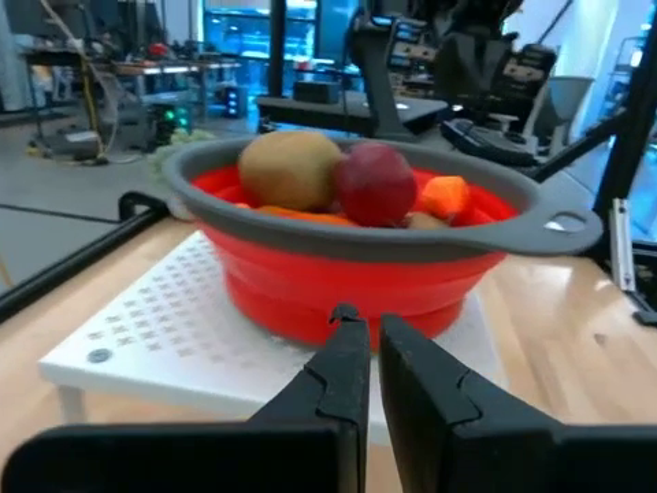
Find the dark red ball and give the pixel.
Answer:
374,182
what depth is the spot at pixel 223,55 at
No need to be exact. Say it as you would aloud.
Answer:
five thousand four hundred fifty-one millimetres
